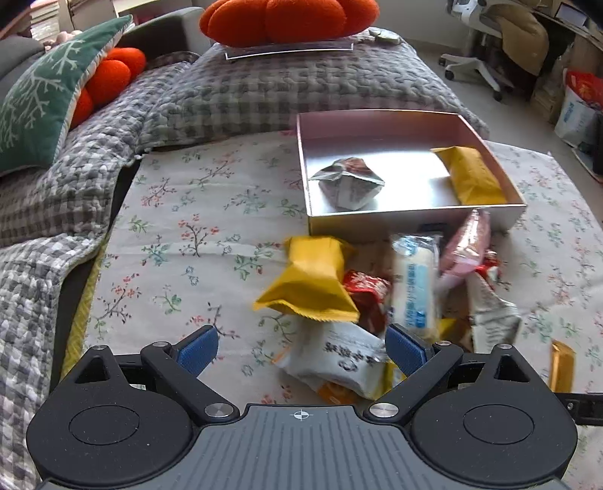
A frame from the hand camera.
Is a yellow packet in the frame? Reply YES or NO.
YES
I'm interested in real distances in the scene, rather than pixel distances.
How far do you reckon the spot at [221, 320] is from the spot at [207, 442]?
~21 centimeters
Locate the office chair and estimate the distance from the camera (cm).
[478, 63], 120 centimeters
Find a crumpled white packet and give the pixel.
[348, 183]
Which is nearer in depth, the spot at [279, 23] or the spot at [220, 359]?
the spot at [220, 359]
